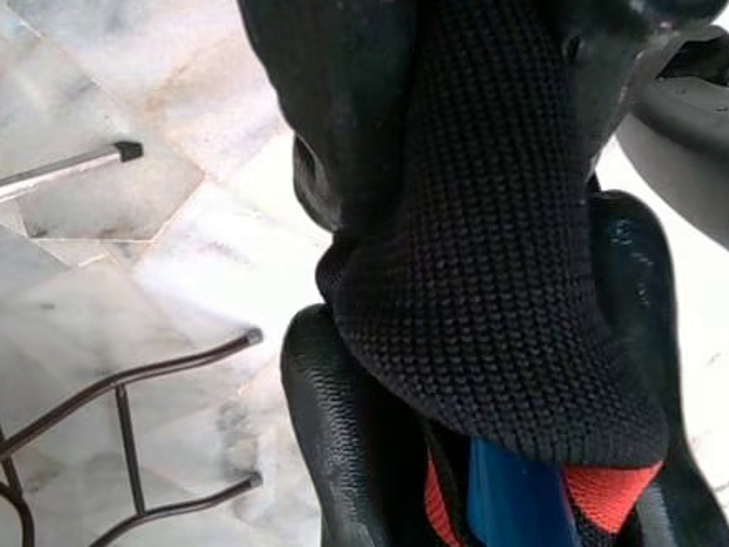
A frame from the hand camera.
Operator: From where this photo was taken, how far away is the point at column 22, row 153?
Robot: 0.956m.
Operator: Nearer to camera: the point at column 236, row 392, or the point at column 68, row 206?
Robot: The point at column 68, row 206.
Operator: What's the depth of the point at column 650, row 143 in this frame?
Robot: 0.343m.
